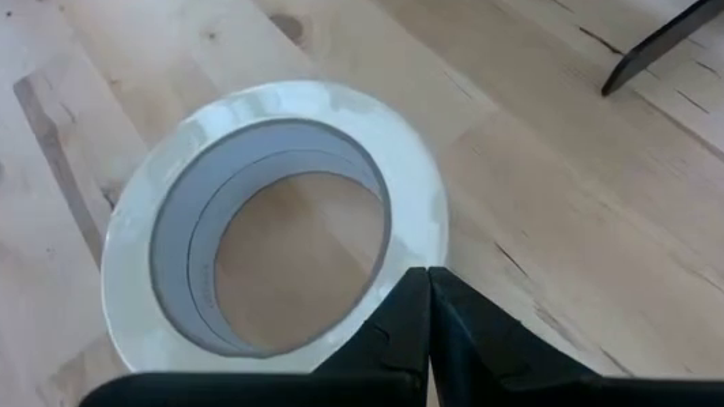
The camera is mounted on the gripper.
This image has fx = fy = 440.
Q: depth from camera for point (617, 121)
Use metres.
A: approx. 0.169 m
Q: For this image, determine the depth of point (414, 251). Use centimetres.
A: approx. 12.5 cm
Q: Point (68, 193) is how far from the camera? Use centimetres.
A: approx. 21.3 cm
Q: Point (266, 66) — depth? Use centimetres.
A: approx. 22.0 cm
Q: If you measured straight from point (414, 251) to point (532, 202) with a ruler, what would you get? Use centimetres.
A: approx. 6.5 cm
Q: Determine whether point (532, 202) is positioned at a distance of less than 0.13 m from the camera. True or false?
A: false
